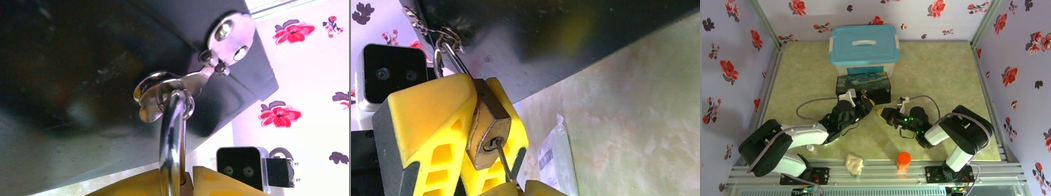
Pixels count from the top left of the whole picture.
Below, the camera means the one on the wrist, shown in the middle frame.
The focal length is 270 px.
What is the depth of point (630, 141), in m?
0.21
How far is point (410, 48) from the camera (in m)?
0.19
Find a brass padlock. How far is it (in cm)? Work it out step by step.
Pixel: (489, 124)
Opposite edges: (471, 124), (510, 127)
Size in the image = √((510 − 471)² + (127 − 124)²) = 39 px
Physical size ≈ 1.5 cm
Depth = focal length × physical size / size in the image = 270 × 1.5 / 39 = 10.4 cm
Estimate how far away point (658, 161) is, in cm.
17.8
